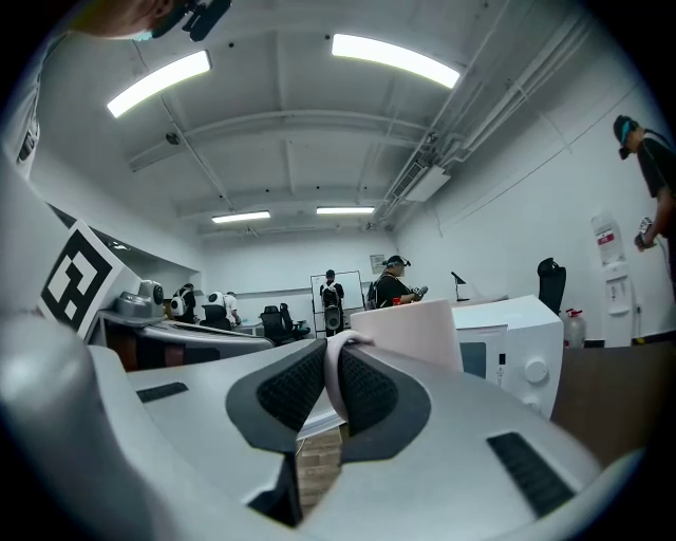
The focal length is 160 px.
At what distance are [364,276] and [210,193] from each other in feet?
13.85

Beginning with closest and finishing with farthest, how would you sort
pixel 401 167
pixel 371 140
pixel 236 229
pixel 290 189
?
pixel 371 140 < pixel 401 167 < pixel 290 189 < pixel 236 229

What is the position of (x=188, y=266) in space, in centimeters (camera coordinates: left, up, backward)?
(372.1, -0.4, -317.4)

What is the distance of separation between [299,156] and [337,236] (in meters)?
2.39

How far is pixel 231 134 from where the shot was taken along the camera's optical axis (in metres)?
1.62

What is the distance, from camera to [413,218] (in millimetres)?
3682

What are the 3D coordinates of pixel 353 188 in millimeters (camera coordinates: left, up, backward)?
(-379, 1741, -3338)

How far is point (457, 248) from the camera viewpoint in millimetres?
2482

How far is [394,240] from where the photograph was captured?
4.64 m

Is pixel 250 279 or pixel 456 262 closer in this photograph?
pixel 456 262

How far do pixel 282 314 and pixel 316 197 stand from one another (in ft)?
9.03

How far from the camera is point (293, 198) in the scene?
3156 mm

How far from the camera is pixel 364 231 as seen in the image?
4576mm

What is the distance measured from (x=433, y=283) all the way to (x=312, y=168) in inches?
135.11

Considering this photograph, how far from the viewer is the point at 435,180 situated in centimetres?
230.3

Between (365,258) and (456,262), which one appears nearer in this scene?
(456,262)

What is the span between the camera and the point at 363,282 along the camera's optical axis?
425.2 centimetres

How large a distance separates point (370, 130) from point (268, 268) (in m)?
3.75

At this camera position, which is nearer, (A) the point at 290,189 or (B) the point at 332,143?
(B) the point at 332,143

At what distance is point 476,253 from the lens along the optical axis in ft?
6.89

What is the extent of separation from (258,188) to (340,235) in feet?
7.96

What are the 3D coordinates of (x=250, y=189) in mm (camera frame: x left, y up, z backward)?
(1791, 1617, -2929)

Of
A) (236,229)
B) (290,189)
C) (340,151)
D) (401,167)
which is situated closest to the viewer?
(340,151)
